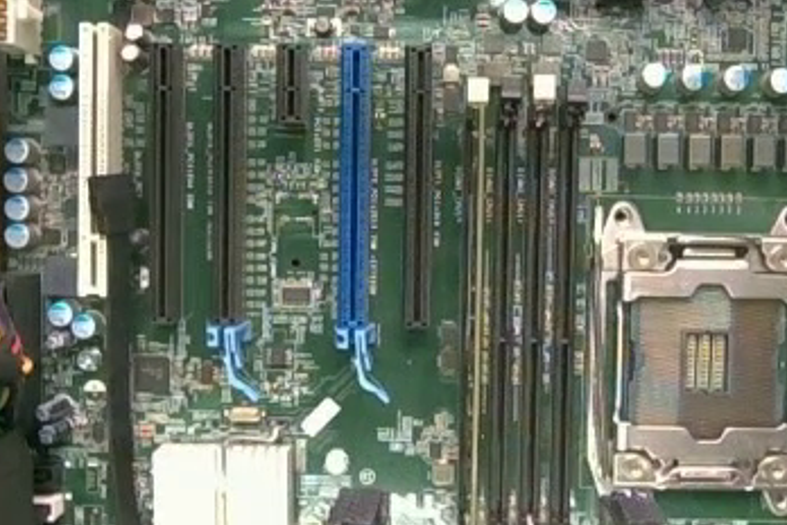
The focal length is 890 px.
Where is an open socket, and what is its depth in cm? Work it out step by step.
Location: (704, 349)
Edges: (701, 490), (708, 234)
Size in pixels = √((708 - 701)² + (490 - 234)²) = 256 px
Physical size ≈ 8.4 cm
Distance from the camera = focal length · physical size / size in pixels = 890 · 8.4 / 256 = 29.2 cm
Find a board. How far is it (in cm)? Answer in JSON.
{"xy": [299, 261], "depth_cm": 29.4}
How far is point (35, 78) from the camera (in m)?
0.29
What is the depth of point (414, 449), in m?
0.30
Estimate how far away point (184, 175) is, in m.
0.29
